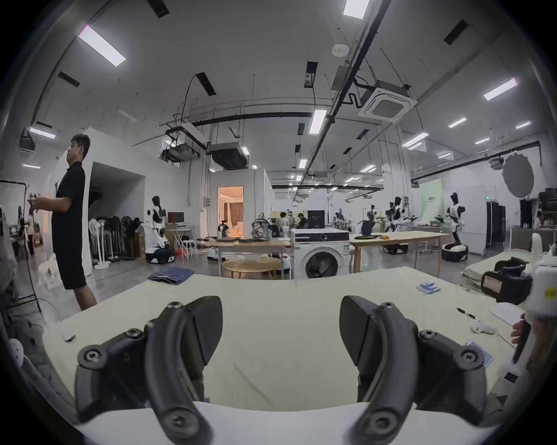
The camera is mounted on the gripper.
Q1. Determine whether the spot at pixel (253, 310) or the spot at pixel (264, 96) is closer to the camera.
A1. The spot at pixel (253, 310)

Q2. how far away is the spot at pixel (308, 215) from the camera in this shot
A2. About 27.9 ft

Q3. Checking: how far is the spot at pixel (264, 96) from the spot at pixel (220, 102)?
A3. About 5.4 ft

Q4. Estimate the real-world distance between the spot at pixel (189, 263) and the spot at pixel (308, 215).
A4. About 21.0 ft

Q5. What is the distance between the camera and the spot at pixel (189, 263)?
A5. About 11.2 ft

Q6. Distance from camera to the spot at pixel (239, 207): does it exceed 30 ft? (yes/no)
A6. No

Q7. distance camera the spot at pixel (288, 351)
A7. About 1.4 ft

